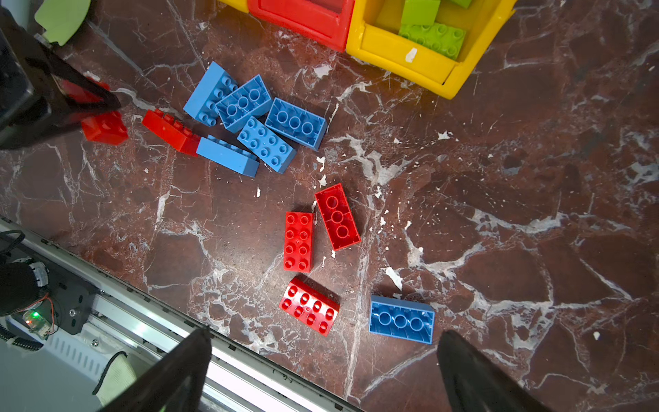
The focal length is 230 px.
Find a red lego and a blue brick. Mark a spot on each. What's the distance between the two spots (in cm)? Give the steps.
Red lego: at (303, 302), depth ≈ 26.3 cm
Blue brick: at (403, 319), depth ≈ 24.9 cm
Gap across the image ≈ 10.9 cm
Depth gap = 26.3 - 24.9 = 1.4 cm
Distance = √(gap across the image² + depth gap²) = √(10.9² + 1.4²) = 11.0 cm
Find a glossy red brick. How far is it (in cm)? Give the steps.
Pixel: (298, 233)
Opposite edges: (284, 242), (312, 242)
Apparent size = 312 - 284 = 28 px
Physical size ≈ 3.2 cm
Distance from the camera = focal length · physical size / apparent size = 230 · 3.2 / 28 = 26.3 cm
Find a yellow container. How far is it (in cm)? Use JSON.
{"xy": [376, 45], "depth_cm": 22.9}
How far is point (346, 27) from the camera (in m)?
0.23
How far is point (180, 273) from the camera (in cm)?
31.3
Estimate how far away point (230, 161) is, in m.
0.27
